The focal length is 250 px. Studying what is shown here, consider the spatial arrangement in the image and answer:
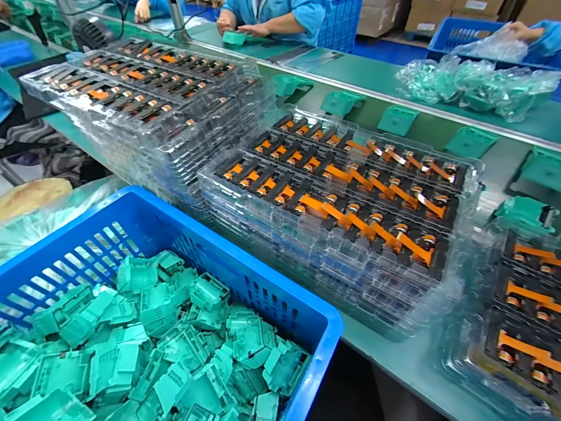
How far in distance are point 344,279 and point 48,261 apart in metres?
0.502

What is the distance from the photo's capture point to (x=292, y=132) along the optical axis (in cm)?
47.1

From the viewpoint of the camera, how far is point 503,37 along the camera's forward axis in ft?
3.597

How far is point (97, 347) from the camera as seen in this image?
15.95 inches

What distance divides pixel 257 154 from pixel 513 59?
1.418 metres

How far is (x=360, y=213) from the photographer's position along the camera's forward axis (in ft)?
1.109

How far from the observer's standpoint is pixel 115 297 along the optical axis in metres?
0.493

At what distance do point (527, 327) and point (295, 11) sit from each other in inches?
56.98

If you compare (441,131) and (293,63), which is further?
(293,63)

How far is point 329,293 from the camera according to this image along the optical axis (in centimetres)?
39.4

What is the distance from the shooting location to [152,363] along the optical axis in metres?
0.421

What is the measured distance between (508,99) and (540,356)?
0.891 metres

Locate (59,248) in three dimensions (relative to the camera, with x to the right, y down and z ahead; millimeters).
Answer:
(-391, 67, 437)

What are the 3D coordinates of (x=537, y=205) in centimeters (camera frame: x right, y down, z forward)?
(52.7, -1.0, 50.7)

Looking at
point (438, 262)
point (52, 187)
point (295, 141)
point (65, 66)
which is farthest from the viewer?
point (52, 187)

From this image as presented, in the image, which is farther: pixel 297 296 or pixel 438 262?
pixel 297 296

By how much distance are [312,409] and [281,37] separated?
5.253 feet

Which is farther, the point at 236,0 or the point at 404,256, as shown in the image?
the point at 236,0

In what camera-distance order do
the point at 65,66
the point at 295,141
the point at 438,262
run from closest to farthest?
the point at 438,262 → the point at 295,141 → the point at 65,66

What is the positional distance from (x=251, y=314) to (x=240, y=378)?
0.363 feet

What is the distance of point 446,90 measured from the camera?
2.884 ft

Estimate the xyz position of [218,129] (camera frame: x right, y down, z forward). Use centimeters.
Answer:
(-10.8, -14.2, 42.9)

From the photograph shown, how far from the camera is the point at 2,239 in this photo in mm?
702
